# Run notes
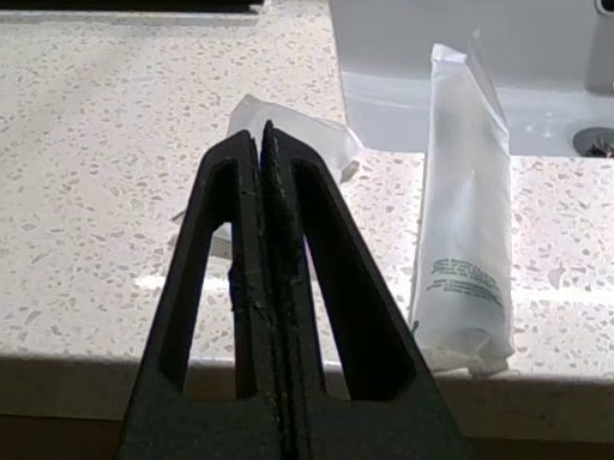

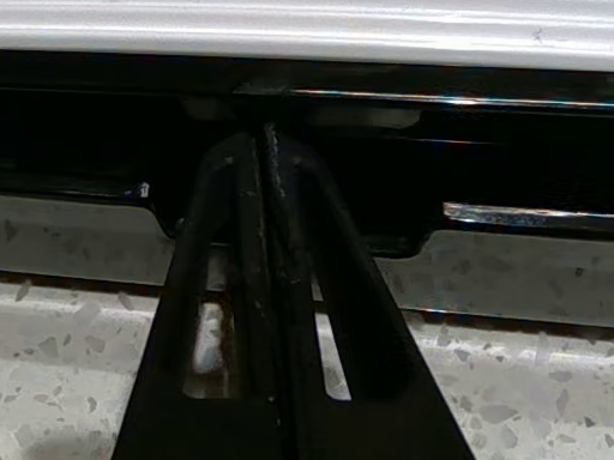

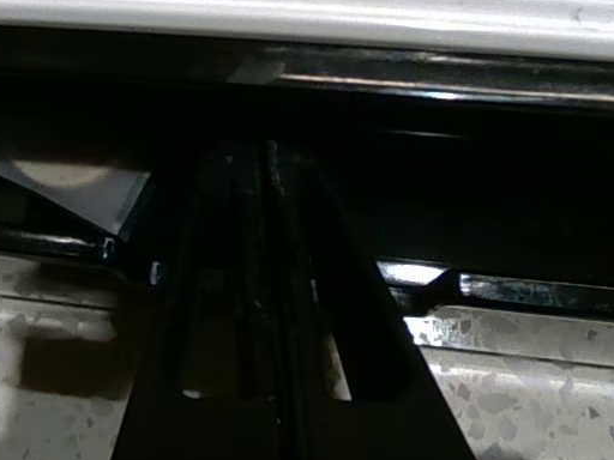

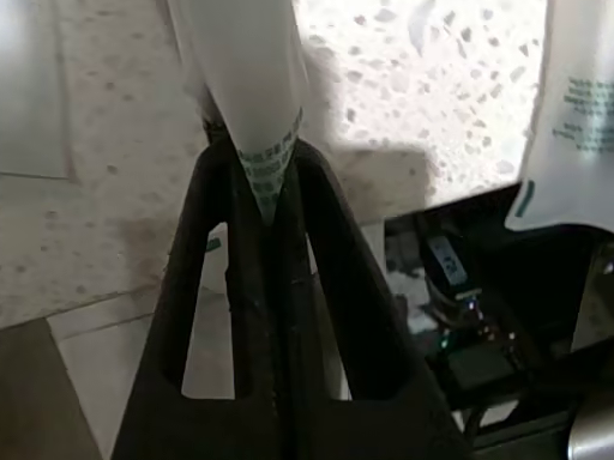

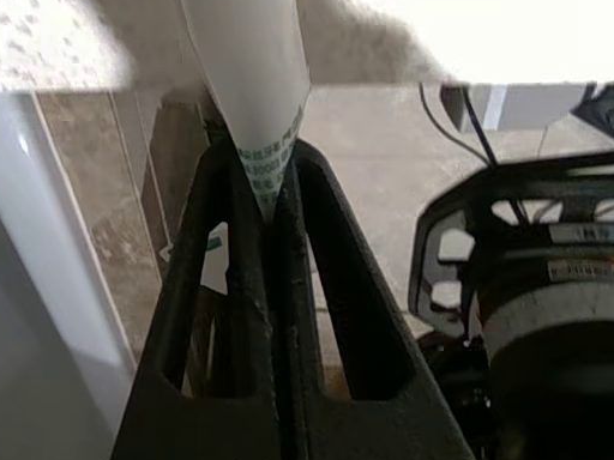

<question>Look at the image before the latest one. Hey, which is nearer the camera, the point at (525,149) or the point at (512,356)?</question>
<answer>point at (525,149)</answer>
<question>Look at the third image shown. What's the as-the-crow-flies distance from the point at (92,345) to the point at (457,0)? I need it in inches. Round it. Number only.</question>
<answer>4</answer>
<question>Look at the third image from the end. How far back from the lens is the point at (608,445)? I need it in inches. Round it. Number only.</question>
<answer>6</answer>
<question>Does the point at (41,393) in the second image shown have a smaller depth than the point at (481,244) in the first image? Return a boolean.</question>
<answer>true</answer>
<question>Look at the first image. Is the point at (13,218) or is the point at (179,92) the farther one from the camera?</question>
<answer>point at (179,92)</answer>
